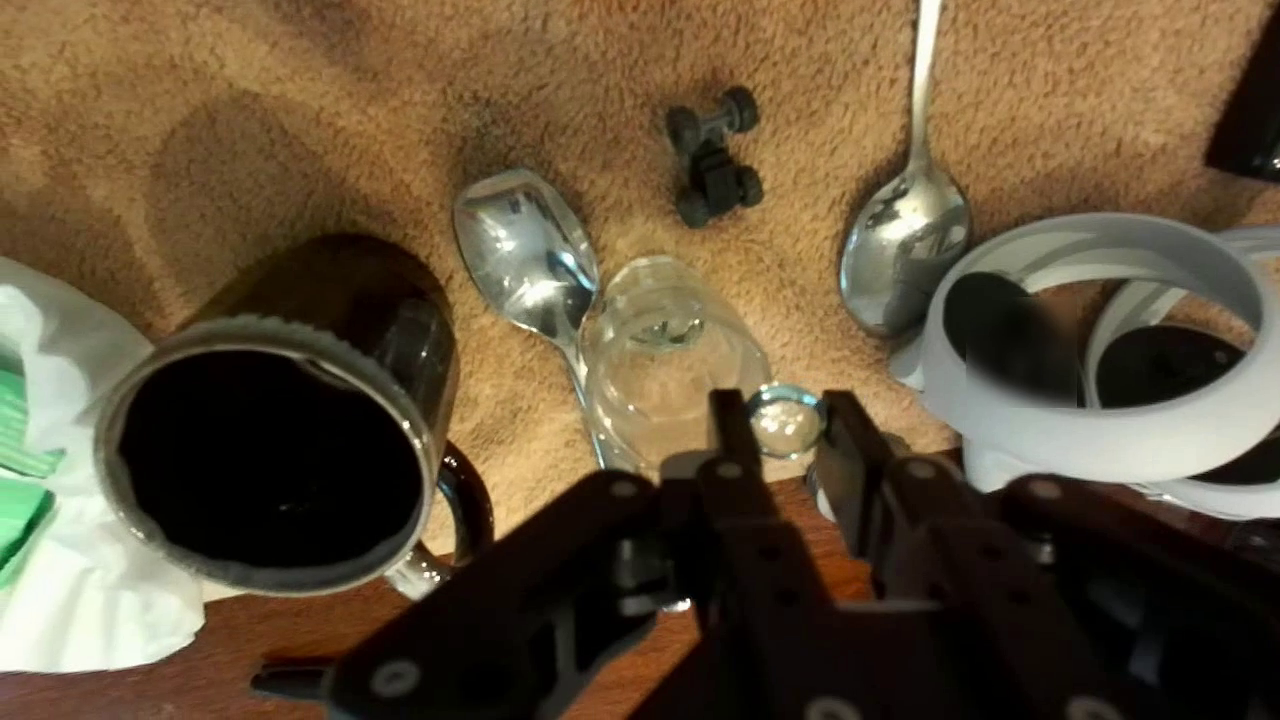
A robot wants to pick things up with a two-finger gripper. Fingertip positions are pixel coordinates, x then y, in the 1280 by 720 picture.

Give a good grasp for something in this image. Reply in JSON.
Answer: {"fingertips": [[609, 141], [808, 122]]}

